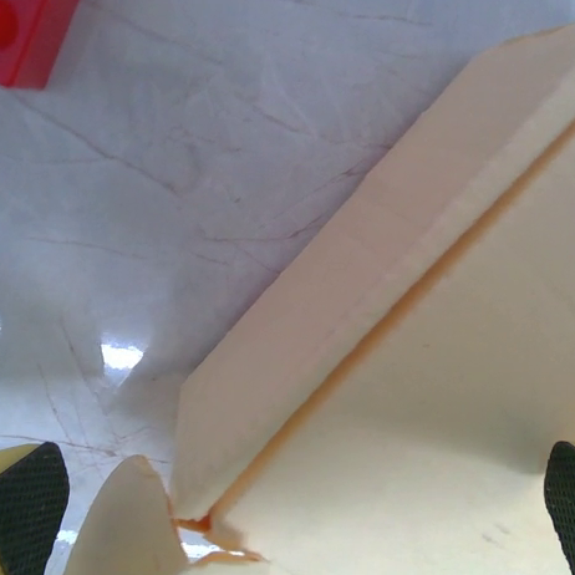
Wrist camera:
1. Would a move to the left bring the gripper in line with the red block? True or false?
true
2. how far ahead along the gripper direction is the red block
1.1cm
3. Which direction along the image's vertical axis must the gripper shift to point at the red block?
up
